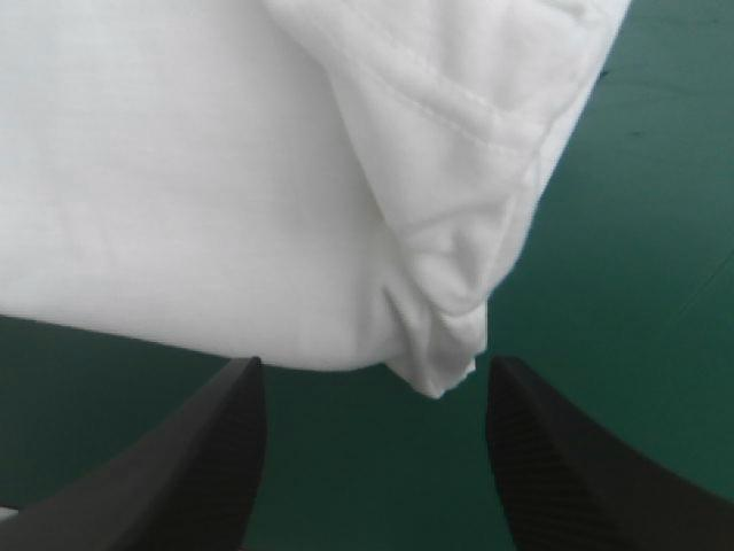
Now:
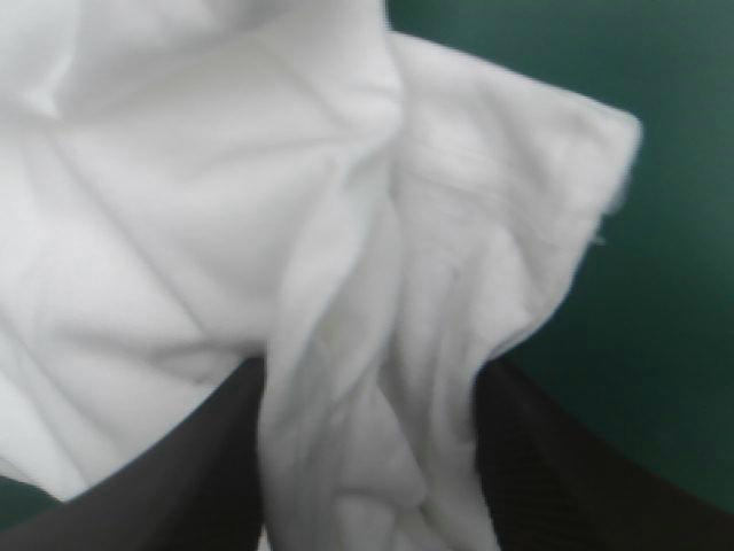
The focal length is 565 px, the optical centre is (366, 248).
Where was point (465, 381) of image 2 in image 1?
moved
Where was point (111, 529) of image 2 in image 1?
on the gripper
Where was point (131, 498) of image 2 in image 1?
on the gripper
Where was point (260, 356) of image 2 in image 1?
moved
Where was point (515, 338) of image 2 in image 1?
moved
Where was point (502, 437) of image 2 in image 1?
on the gripper
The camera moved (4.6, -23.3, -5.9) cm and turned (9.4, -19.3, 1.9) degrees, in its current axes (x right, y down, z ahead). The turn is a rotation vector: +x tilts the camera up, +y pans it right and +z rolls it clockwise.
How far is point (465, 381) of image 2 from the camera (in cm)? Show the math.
Match in image 1: it moved, so can't triangulate
Depth ≈ 11.6 cm
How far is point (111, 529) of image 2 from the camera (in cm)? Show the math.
Match in image 1: it moves with the camera, so can't triangulate
Depth ≈ 6.3 cm
